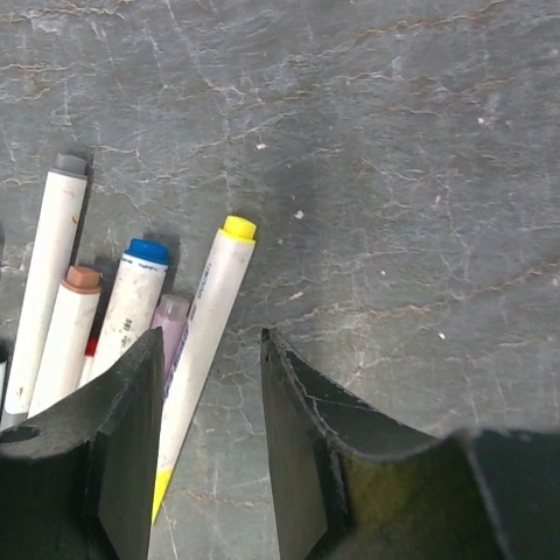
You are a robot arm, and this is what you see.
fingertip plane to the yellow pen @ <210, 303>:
18 millimetres
